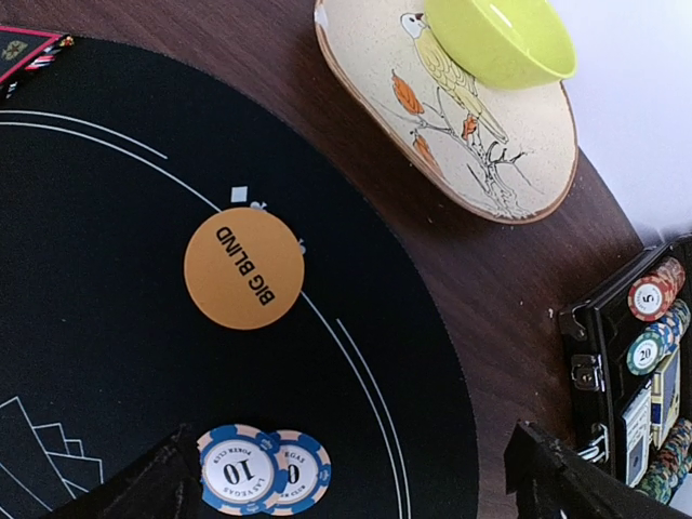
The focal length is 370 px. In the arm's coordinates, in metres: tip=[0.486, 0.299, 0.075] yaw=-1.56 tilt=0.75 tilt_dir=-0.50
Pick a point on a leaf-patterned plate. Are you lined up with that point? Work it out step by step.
Leaf-patterned plate: at (501, 151)
Spot straight below the gripper: (303, 416)
Gap right in the image ~ 0.120 m
Gap up in the image ~ 0.140 m
Image right, in the arm's axes = (cos(yaw), sin(yaw)) = (cos(-1.56), sin(-1.56)) = (0.011, -1.000)
Image up, in the arm's axes = (-sin(yaw), cos(yaw)) = (1.000, 0.011)
Move = gap right * image right + gap up * image up = 0.120 * (0.011, -1.000) + 0.140 * (1.000, 0.011) = (0.141, -0.118) m
New position = tip + move = (0.486, 0.299) + (0.141, -0.118) = (0.627, 0.181) m
Distance to move = sqrt(0.141**2 + (-0.118)**2) = 0.184 m
Lined up (within 0.02 m)? 0.184 >= 0.02, so no
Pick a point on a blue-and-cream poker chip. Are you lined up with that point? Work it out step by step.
Blue-and-cream poker chip: at (243, 467)
Spot straight below the gripper: (303, 416)
Gap right in the image ~ -0.026 m
Gap up in the image ~ -0.020 m
Image right, in the arm's axes = (cos(yaw), sin(yaw)) = (cos(-1.56), sin(-1.56)) = (0.011, -1.000)
Image up, in the arm's axes = (-sin(yaw), cos(yaw)) = (1.000, 0.011)
Move = gap right * image right + gap up * image up = -0.026 * (0.011, -1.000) + (-0.020) * (1.000, 0.011) = (-0.020, 0.026) m
New position = tip + move = (0.486, 0.299) + (-0.020, 0.026) = (0.466, 0.325) m
Distance to move = sqrt((-0.020)**2 + 0.026**2) = 0.033 m
Lined up (within 0.02 m)? 0.033 >= 0.02, so no
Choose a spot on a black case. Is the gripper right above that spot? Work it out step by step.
Black case: at (599, 327)
Spot straight below the gripper: (303, 416)
Gap right in the image ~ 0.177 m
Gap up in the image ~ 0.029 m
Image right, in the arm's axes = (cos(yaw), sin(yaw)) = (cos(-1.56), sin(-1.56)) = (0.011, -1.000)
Image up, in the arm's axes = (-sin(yaw), cos(yaw)) = (1.000, 0.011)
Move = gap right * image right + gap up * image up = 0.177 * (0.011, -1.000) + 0.029 * (1.000, 0.011) = (0.031, -0.177) m
New position = tip + move = (0.486, 0.299) + (0.031, -0.177) = (0.517, 0.122) m
Distance to move = sqrt(0.031**2 + (-0.177)**2) = 0.180 m
Lined up (within 0.02 m)? 0.180 >= 0.02, so no
